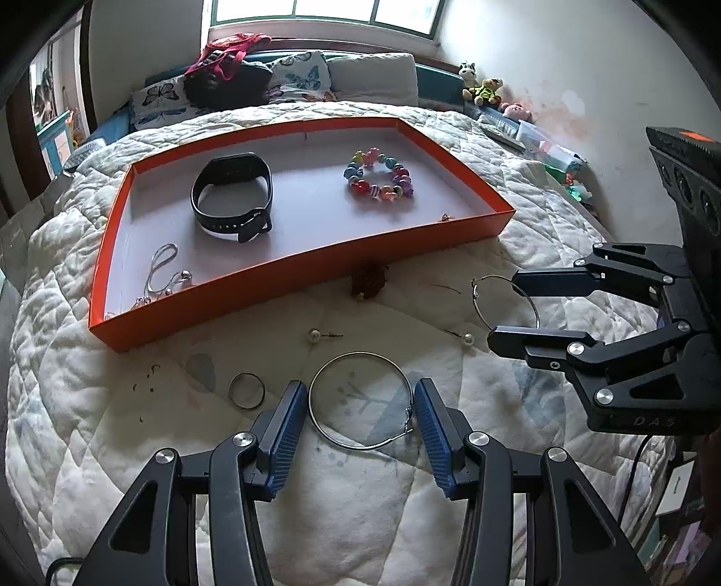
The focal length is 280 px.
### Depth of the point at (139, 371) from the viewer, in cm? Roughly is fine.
12 cm

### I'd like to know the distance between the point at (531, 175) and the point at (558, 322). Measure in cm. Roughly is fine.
32 cm

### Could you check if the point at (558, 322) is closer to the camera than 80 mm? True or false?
false

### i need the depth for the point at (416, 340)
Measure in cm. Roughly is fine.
16 cm

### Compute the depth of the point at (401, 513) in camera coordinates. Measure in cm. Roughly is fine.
11 cm

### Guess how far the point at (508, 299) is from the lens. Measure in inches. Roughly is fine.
8 in

